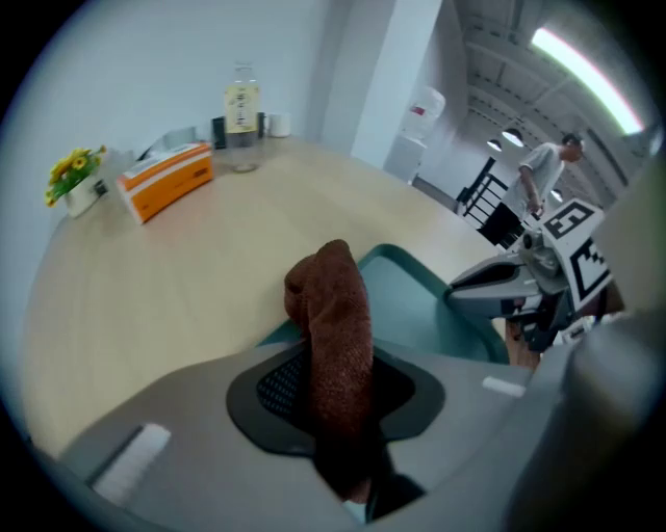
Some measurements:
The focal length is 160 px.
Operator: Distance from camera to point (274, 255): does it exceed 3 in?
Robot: yes
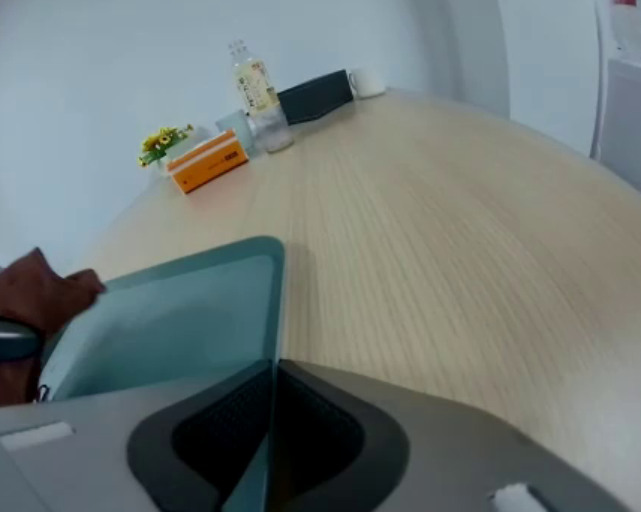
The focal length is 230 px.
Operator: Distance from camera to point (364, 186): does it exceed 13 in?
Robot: no
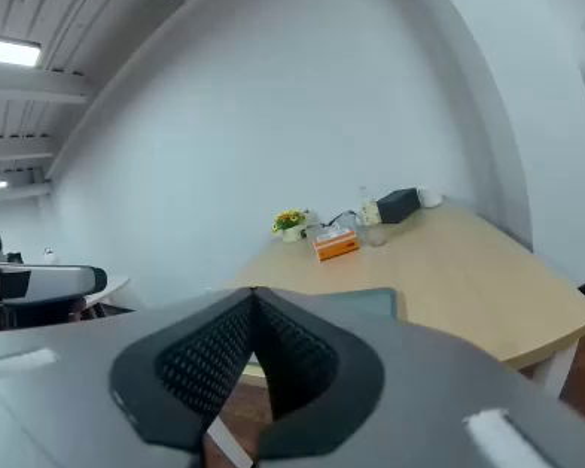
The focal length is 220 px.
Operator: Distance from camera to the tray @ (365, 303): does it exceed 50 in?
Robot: no
